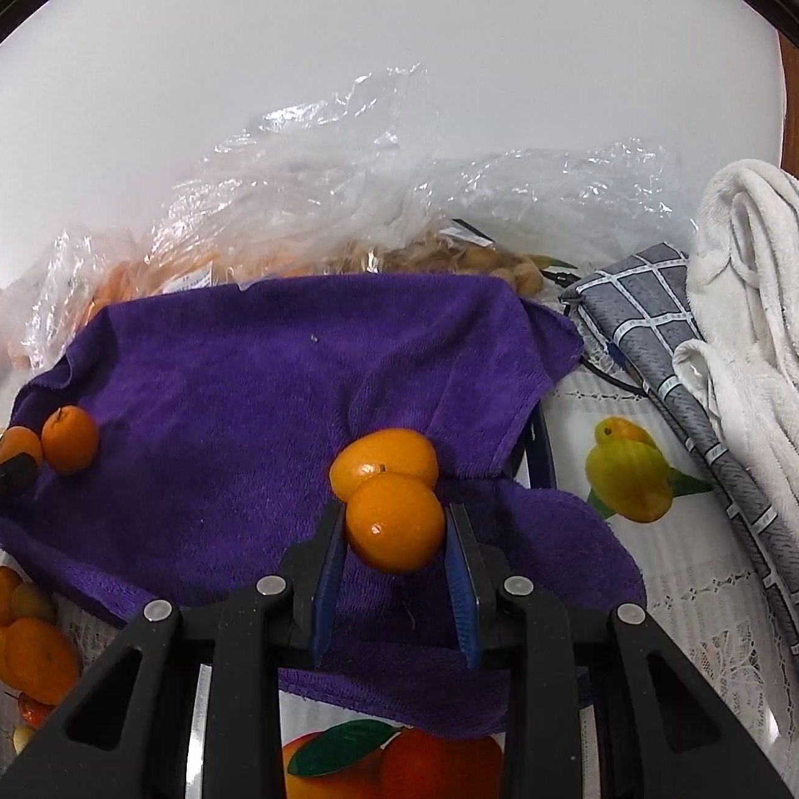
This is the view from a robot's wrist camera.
1. Let me know the depth of the purple towel near (224, 397). Report lengths in m.
~0.206 m
2. How wide is the round orange near (394, 517) from the gripper's point of view? Report lengths in m.
~0.029 m
3. Which is closest to the camera between the oval orange fruit near (402, 450) and the round orange near (394, 517)?
the round orange
4. Estimate how far from the lens the grey checked cloth near (633, 306) is. Report lengths in m.
~0.188 m
